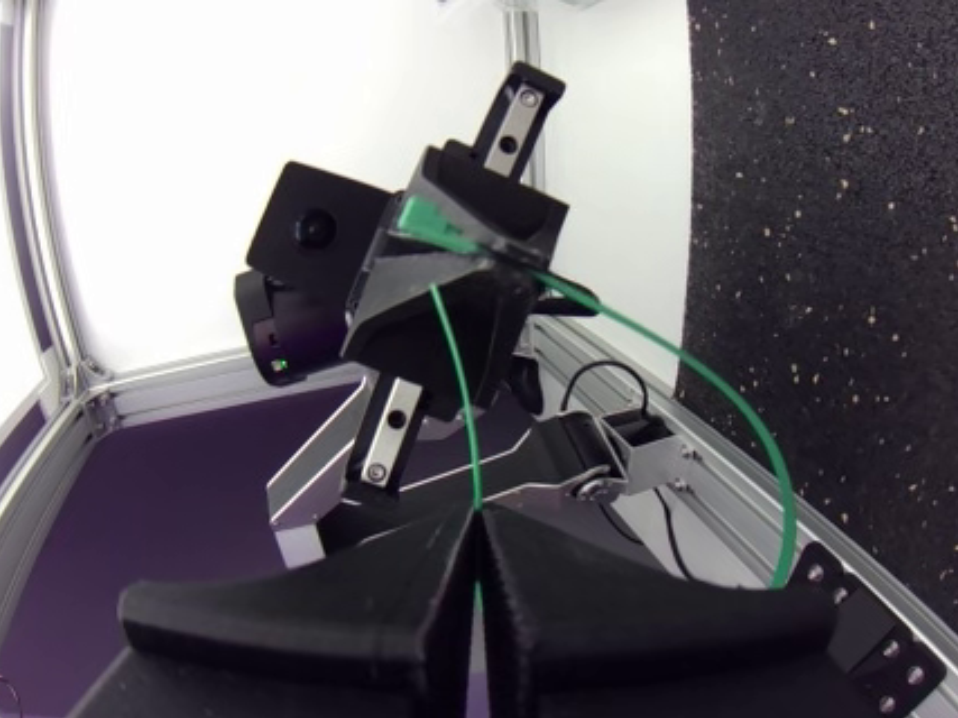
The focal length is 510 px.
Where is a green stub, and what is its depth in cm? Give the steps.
Location: (422, 223)
Edges: (399, 211), (476, 249)
Apparent size = √((476 − 399)² + (249 − 211)²) = 86 px
Physical size ≈ 1.4 cm
Distance from the camera = focal length × physical size / apparent size = 510 × 1.4 / 86 = 8.3 cm
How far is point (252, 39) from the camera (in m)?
0.542
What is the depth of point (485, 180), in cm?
14.8
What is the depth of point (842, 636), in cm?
24.4
